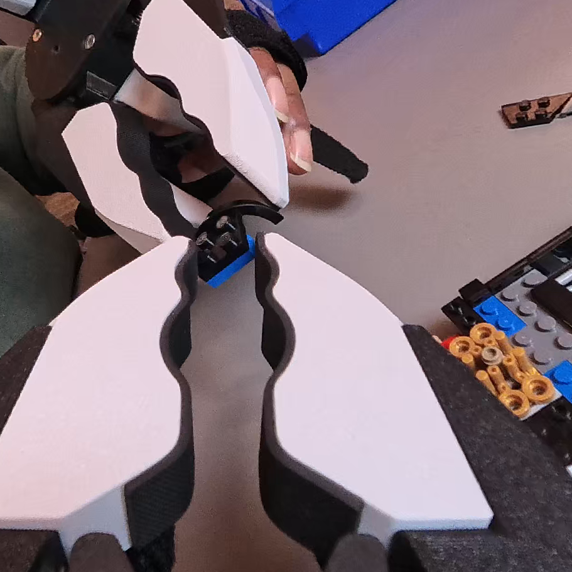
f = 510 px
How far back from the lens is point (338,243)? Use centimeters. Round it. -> 27 cm
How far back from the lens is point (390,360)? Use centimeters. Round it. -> 9 cm
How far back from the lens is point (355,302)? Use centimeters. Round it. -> 10 cm
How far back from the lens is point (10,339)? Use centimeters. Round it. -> 31 cm
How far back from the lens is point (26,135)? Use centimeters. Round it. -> 38 cm
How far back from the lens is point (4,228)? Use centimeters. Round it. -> 33 cm
